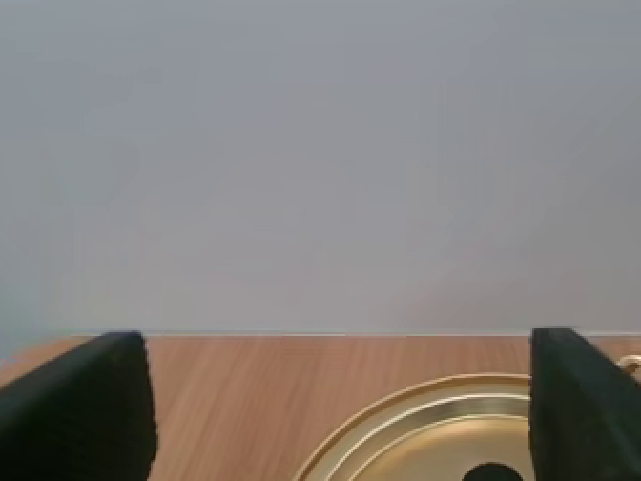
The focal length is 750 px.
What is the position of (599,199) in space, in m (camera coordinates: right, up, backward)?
(0.158, 0.023, -0.404)

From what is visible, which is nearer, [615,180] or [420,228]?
[615,180]

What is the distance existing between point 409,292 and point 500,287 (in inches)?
2.26

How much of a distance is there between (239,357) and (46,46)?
222mm

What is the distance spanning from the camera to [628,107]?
1.207 ft

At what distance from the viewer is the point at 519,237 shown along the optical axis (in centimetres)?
42.9

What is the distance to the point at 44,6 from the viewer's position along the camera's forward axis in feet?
1.318

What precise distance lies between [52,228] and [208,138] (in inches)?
5.25

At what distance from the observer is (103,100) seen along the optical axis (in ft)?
1.413

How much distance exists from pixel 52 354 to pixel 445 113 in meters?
0.321

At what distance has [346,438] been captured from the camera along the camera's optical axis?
0.335 meters

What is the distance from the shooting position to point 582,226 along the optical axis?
1.365 feet

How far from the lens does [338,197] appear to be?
438 millimetres

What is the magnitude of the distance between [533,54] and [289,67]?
0.421ft

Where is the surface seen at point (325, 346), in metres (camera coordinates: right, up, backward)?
(0.004, -0.068, -0.495)

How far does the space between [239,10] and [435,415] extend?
8.75 inches

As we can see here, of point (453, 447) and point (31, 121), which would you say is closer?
point (453, 447)

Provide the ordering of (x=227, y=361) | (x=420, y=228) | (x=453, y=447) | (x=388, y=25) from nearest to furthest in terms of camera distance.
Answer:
(x=453, y=447) < (x=388, y=25) < (x=420, y=228) < (x=227, y=361)

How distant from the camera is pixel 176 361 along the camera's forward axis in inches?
20.00

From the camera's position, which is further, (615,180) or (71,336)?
(71,336)

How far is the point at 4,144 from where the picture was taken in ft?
1.518

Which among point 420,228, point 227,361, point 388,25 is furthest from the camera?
point 227,361

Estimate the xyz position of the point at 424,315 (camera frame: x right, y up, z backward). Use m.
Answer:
(0.067, -0.048, -0.478)
